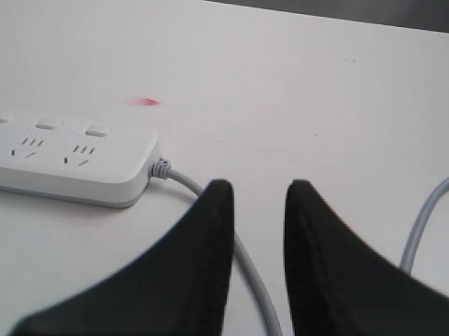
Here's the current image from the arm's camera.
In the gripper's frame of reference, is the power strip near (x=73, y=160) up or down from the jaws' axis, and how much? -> down: 8.6 cm
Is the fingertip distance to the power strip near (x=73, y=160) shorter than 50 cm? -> yes
